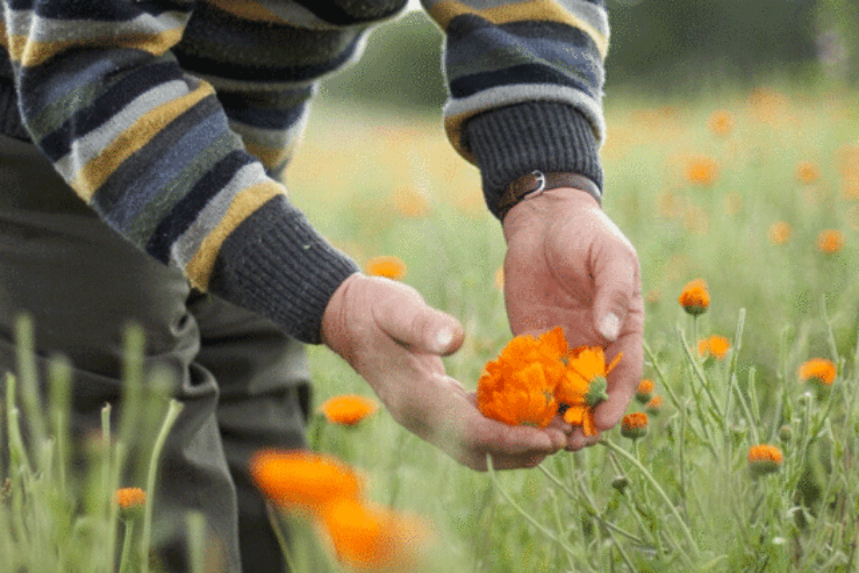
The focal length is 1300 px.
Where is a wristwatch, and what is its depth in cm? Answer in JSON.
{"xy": [544, 184], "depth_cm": 97.2}
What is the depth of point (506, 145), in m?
0.995
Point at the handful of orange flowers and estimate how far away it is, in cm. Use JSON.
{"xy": [544, 381], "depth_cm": 79.6}
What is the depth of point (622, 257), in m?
0.866
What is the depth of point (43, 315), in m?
1.015
